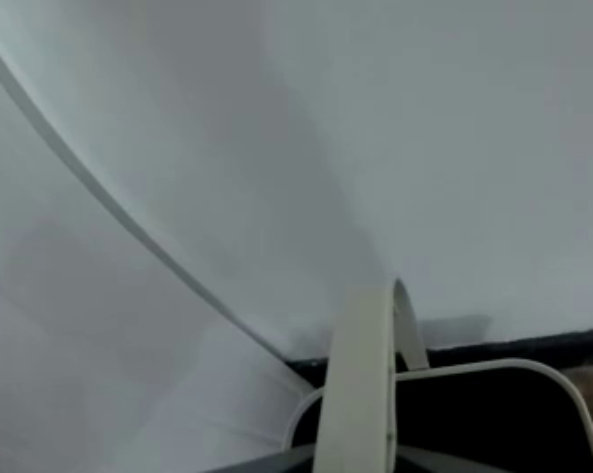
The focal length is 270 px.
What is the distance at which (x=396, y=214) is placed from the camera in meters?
0.181

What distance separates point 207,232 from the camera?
239 mm

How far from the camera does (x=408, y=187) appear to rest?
16.7cm

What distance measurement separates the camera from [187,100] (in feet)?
0.554

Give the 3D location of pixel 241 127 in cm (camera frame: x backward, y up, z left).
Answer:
(-17.3, 6.9, 3.5)

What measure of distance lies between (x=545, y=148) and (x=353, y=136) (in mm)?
115

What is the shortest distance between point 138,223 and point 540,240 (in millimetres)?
342

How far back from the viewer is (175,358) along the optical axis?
243 mm

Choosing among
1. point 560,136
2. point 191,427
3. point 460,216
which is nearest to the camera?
point 560,136

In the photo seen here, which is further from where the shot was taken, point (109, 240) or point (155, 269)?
point (155, 269)

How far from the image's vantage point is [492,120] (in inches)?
4.92

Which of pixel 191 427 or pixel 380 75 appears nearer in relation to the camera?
pixel 380 75

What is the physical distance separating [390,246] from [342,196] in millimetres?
55

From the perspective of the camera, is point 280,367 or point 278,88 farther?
point 280,367

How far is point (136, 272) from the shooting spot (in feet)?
0.785

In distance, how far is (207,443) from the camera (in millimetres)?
230

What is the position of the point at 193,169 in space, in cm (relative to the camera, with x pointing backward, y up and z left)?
(-20.2, 5.0, 7.6)

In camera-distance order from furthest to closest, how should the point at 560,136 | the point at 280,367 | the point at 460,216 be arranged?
the point at 280,367 > the point at 460,216 > the point at 560,136

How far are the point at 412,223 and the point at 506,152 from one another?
0.078 m

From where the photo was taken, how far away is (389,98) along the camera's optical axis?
0.457 ft

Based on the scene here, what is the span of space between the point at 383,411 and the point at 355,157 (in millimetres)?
144

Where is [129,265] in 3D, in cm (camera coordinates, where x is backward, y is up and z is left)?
(-23.6, -2.0, 15.4)

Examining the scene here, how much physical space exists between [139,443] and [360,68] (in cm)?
31.8
